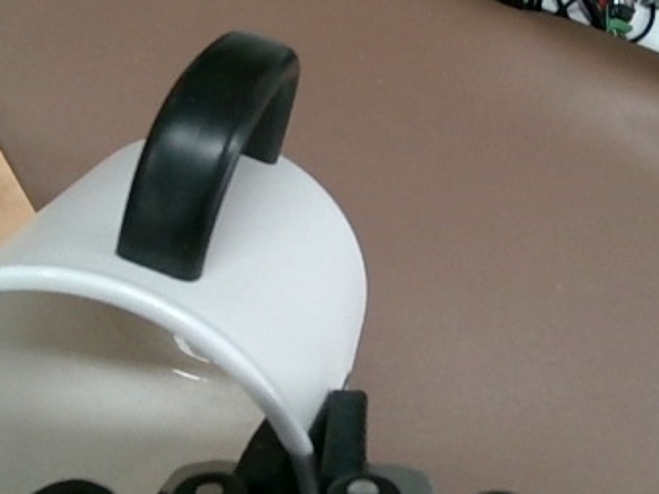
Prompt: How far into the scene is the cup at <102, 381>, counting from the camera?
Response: About 21.5 cm.

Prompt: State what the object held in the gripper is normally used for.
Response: It is normally used for holding drinks.

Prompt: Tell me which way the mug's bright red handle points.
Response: The handle is black, and it points up.

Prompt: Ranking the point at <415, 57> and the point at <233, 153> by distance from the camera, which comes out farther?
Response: The point at <415, 57>.

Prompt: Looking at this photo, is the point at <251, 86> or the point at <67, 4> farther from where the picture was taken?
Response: The point at <67, 4>.

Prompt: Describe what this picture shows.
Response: A gripper is holding the rim of a white mug lying on its side on a brown surface, with some wires in the top right corner.

